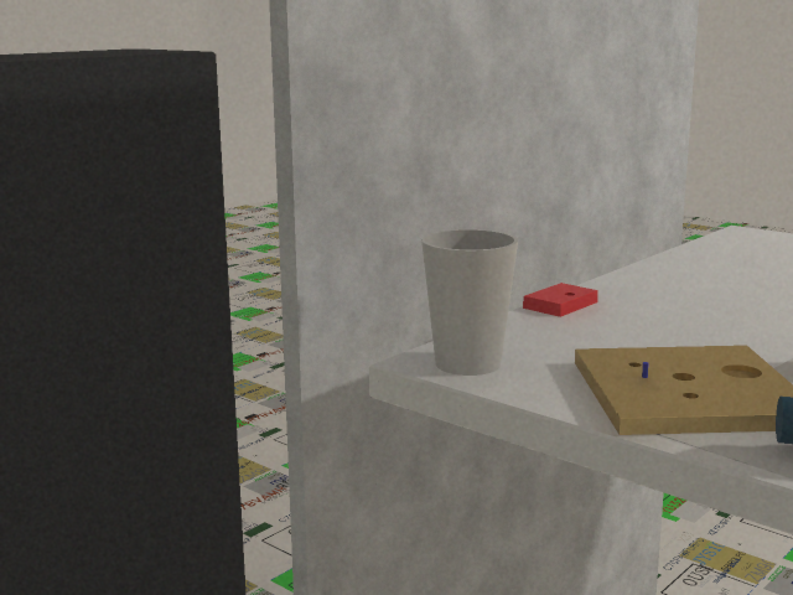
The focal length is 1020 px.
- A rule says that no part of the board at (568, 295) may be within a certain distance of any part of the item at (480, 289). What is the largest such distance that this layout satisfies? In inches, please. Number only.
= 5.1
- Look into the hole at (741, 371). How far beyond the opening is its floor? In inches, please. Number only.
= 0.2
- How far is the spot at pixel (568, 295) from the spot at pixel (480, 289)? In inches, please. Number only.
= 8.8
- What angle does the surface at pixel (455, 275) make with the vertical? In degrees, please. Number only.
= 6
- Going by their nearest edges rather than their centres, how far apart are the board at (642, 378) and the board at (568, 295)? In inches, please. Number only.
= 5.0
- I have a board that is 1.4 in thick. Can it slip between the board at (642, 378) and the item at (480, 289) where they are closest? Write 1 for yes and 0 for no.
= 1
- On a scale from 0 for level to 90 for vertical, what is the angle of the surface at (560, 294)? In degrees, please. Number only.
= 1
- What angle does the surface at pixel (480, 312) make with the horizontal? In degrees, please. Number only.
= 84
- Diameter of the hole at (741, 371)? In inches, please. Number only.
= 1.2
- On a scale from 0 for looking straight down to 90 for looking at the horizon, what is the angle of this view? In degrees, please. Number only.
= 74
